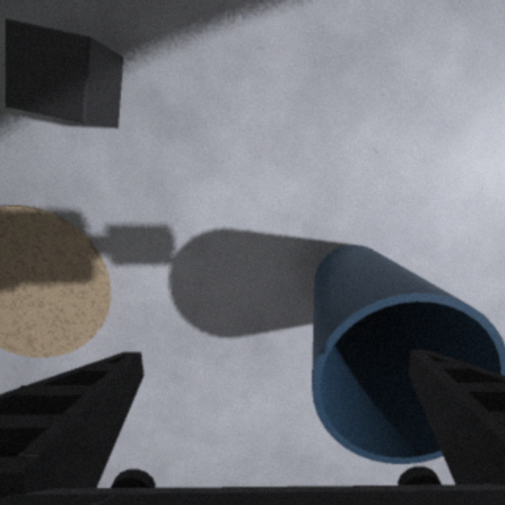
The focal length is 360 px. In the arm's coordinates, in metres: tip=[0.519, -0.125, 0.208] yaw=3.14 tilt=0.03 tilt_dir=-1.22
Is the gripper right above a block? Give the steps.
Block: pixel (62, 75)
Spot straight below the gripper: (278, 241)
Error right in the image ≈ -0.098 m
Error up in the image ≈ 0.086 m
Image right, in the arm's axes = (cos(yaw), sin(yaw)) = (cos(3.14), sin(3.14)) = (-1.000, 0.002)
Image up, in the arm's axes = (-sin(yaw), cos(yaw)) = (-0.002, -1.000)
Move = error right × image right + error up × image up = -0.098 × (-1.000, 0.002) + 0.086 × (-0.002, -1.000) = (0.098, -0.086) m
Goal = tip + move = (0.519, -0.125) + (0.098, -0.086) = (0.617, -0.211) m
Distance to move = √(0.098² + (-0.086)²) = 0.130 m
Lined up (within 0.02 m)? 0.130 ≥ 0.02, so no
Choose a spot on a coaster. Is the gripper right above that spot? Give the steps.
Coaster: pixel (28, 280)
Spot straight below the gripper: (278, 241)
Error right in the image ≈ -0.156 m
Error up in the image ≈ -0.024 m
Image right, in the arm's axes = (cos(yaw), sin(yaw)) = (cos(3.14), sin(3.14)) = (-1.000, 0.002)
Image up, in the arm's axes = (-sin(yaw), cos(yaw)) = (-0.002, -1.000)
Move = error right × image right + error up × image up = -0.156 × (-1.000, 0.002) + (-0.024) × (-0.002, -1.000) = (0.156, 0.024) m
Goal = tip + move = (0.519, -0.125) + (0.156, 0.024) = (0.675, -0.101) m
Distance to move = √(0.156² + 0.024²) = 0.158 m
Lined up (within 0.02 m)? 0.158 ≥ 0.02, so no
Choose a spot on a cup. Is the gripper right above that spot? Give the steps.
Cup: pixel (380, 350)
Spot straight below the gripper: (278, 241)
Error right in the image ≈ 0.055 m
Error up in the image ≈ -0.050 m
Image right, in the arm's axes = (cos(yaw), sin(yaw)) = (cos(3.14), sin(3.14)) = (-1.000, 0.002)
Image up, in the arm's axes = (-sin(yaw), cos(yaw)) = (-0.002, -1.000)
Move = error right × image right + error up × image up = 0.055 × (-1.000, 0.002) + (-0.050) × (-0.002, -1.000) = (-0.055, 0.050) m
Goal = tip + move = (0.519, -0.125) + (-0.055, 0.050) = (0.464, -0.075) m
Distance to move = √((-0.055)² + 0.050²) = 0.074 m
Lined up (within 0.02 m)? 0.074 ≥ 0.02, so no
